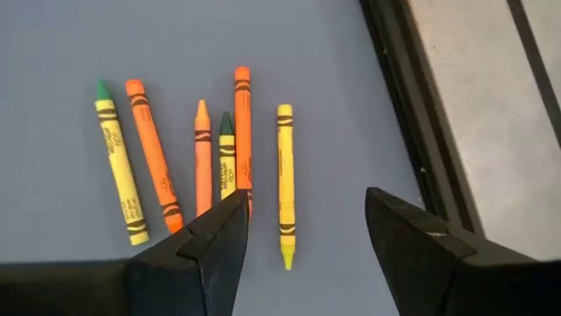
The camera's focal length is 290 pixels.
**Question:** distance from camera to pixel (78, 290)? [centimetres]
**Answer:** 3.5 cm

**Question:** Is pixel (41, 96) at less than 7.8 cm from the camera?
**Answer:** No

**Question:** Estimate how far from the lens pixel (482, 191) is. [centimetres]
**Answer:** 16.7 cm

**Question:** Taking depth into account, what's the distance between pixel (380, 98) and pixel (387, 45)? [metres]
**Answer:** 0.032 m

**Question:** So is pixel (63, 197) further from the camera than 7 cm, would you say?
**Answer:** Yes

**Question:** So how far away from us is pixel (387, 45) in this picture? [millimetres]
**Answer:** 172 mm

